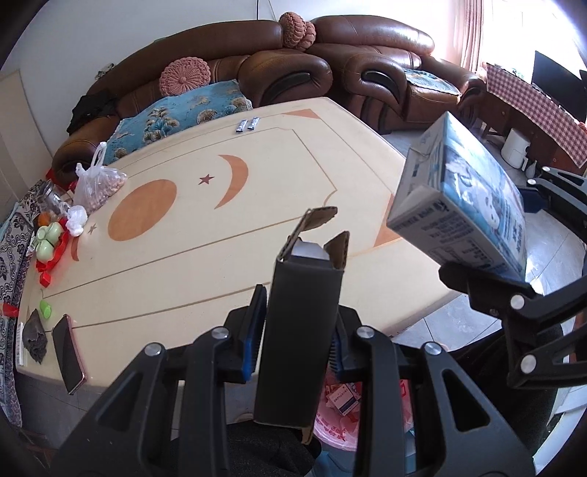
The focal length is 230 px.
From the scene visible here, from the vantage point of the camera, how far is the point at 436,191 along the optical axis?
0.068 meters

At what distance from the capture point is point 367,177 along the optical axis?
432 mm

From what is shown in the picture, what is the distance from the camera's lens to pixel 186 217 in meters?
0.404

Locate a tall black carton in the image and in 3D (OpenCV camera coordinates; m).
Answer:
(299, 330), at (0.002, 0.034, 0.076)

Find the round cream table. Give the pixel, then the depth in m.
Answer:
(220,235), 0.369 m

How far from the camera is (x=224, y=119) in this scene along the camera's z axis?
2.257 ft

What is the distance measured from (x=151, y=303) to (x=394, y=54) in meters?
2.270

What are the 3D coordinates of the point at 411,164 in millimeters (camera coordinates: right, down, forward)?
(65, -39, 108)

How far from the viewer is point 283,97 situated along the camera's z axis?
3.416 feet

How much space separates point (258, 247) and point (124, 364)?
0.300m

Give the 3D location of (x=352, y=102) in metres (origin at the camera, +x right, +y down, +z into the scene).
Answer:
(0.359, -0.813, 1.174)

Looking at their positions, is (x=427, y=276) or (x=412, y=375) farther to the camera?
(x=427, y=276)

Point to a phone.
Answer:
(68, 352)

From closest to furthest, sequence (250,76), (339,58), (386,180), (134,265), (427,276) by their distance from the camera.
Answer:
(427,276)
(134,265)
(386,180)
(250,76)
(339,58)

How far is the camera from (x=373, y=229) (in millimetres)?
352

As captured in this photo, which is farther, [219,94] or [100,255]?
[219,94]

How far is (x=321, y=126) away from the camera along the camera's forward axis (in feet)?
1.910

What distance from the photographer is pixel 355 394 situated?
1.693 feet

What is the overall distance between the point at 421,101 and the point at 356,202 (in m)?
1.377

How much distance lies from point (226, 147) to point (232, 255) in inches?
13.85

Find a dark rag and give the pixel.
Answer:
(35,336)
